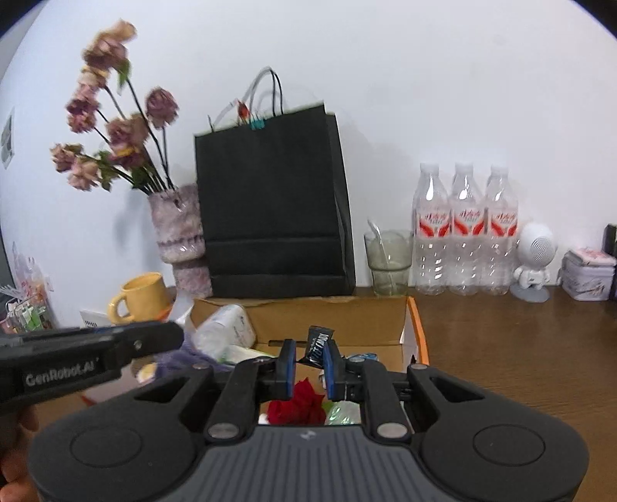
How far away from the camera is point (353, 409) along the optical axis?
201mm

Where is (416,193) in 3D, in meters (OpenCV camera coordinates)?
(0.178, -0.142, 0.439)

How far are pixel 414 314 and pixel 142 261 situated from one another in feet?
2.49

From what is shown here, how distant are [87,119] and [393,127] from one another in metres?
0.61

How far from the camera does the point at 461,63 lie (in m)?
0.34

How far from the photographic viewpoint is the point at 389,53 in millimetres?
376

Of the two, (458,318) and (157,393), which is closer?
(157,393)

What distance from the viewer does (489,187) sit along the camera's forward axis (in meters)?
0.40

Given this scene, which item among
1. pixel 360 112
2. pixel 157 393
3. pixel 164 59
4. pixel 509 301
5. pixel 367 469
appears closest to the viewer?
pixel 367 469

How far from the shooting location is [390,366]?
0.32 m

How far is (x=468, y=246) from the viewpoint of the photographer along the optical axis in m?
0.42

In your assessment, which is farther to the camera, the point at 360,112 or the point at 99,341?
the point at 360,112

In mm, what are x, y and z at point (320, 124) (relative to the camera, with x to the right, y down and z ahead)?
(16, -218, 363)

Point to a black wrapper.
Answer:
(318, 345)

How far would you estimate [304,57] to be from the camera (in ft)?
1.38

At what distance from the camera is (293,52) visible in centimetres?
42.0

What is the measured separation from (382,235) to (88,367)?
19.17 inches

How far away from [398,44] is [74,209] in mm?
1129
